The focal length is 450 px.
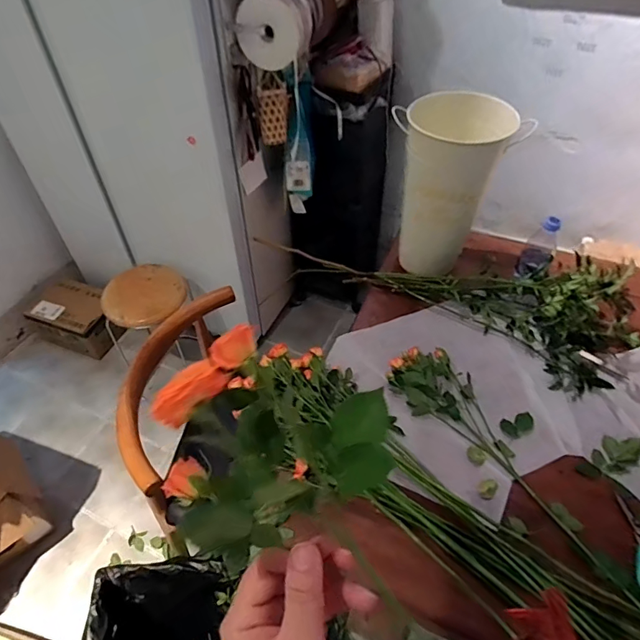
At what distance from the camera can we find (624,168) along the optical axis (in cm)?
160.1

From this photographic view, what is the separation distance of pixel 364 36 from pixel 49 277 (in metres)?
1.565

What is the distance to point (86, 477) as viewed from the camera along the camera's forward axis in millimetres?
1468

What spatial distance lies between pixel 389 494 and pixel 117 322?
3.564 feet

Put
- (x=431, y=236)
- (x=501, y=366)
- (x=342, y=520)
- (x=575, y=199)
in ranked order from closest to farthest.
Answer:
1. (x=342, y=520)
2. (x=501, y=366)
3. (x=431, y=236)
4. (x=575, y=199)

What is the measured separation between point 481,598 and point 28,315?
196.3cm

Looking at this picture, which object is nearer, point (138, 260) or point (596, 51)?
point (596, 51)

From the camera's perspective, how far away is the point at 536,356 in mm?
906

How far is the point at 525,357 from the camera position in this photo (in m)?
0.910

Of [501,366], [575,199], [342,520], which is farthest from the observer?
[575,199]

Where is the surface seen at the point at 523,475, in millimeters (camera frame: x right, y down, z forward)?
(329, 255, 745)

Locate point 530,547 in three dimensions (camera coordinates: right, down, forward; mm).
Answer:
(302, 330, 657)

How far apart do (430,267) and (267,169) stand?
2.212ft

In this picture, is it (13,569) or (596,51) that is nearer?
(13,569)

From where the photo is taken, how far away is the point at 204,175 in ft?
4.288

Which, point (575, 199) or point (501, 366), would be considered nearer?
point (501, 366)

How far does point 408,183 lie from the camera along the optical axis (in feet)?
3.147

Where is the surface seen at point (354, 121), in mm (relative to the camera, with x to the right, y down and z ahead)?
(104, -620, 1460)

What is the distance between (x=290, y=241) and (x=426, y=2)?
0.889 meters

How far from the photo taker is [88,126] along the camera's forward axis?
4.589 ft

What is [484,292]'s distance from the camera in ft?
3.364

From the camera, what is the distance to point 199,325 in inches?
44.57

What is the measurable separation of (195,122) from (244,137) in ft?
0.517
